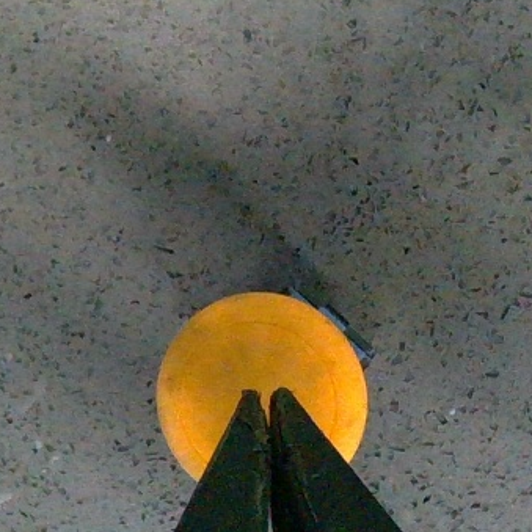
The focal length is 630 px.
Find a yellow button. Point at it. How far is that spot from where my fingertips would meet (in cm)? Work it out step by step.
Where the fingertips would meet: pixel (266, 408), depth ≈ 10.0 cm
Yellow button: pixel (259, 342), depth ≈ 10.7 cm
Ahead = object depth - fingertip depth = 10.7 - 10.0 = 0.7 cm
Right of the fingertips ≈ -0.1 cm
Down from the fingertips ≈ -1.0 cm
Straight-line distance = sqrt(ahead^2 + right^2 + down^2) = sqrt(0.7^2 + (-0.1)^2 + (-1.0)^2) = 1.2 cm
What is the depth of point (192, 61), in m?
0.187
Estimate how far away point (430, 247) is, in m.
0.170
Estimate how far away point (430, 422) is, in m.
0.168
